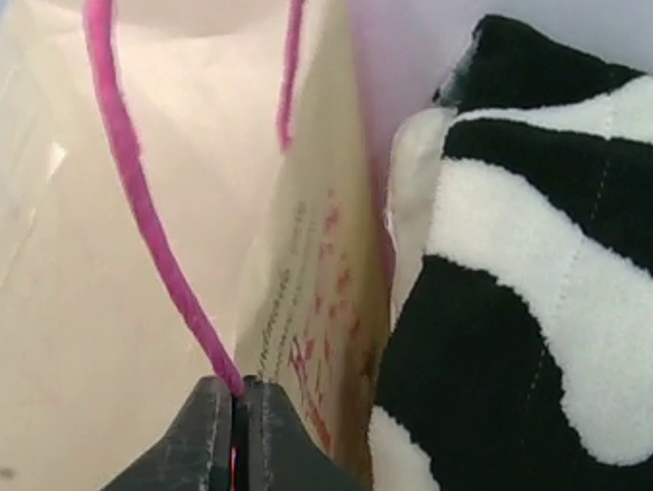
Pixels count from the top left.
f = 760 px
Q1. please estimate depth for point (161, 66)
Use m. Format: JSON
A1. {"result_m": 0.291}

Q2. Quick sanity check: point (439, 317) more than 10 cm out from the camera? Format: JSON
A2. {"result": true}

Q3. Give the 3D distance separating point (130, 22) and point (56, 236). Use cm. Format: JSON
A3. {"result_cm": 8.6}

